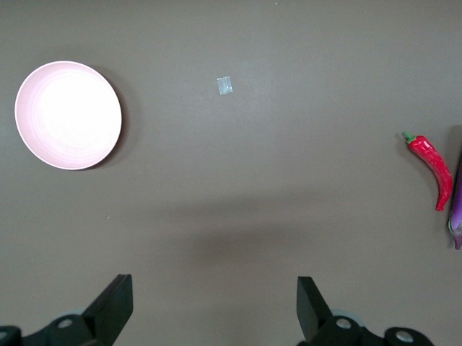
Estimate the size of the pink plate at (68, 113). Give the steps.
Real span ≈ 19.9 cm
Edge pixels: (28, 75), (107, 154)
Span in the image = √((107 - 28)² + (154 - 75)²) = 112 px
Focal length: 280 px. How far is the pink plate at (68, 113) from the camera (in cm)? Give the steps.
Depth = focal length × real span / span in the image = 280 × 19.9 / 112 = 49.8 cm
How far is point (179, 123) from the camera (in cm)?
53.7
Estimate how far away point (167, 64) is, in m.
0.523
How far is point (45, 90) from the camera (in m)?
0.525
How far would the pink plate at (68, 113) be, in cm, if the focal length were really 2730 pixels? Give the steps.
Depth = focal length × real span / span in the image = 2730 × 19.9 / 112 = 485.1 cm
